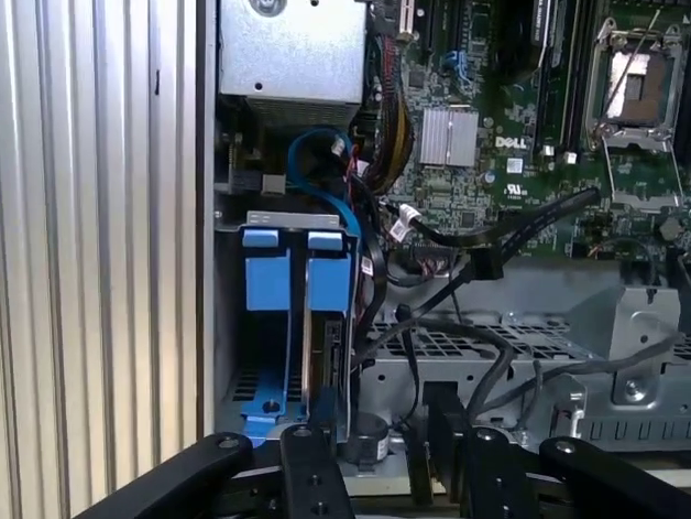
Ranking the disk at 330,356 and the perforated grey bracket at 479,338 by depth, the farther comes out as the perforated grey bracket.
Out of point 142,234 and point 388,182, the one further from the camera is point 142,234.
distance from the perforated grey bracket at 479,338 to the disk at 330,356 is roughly 15.1 cm
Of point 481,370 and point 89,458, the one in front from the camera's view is point 481,370.
